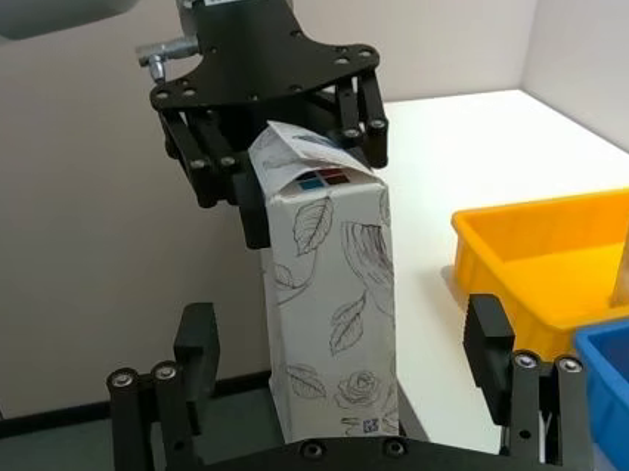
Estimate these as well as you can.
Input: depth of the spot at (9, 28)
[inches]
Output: 17.0 inches
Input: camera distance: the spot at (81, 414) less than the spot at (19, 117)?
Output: no
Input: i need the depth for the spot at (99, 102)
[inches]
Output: 37.2 inches
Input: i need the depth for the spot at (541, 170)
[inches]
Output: 31.9 inches
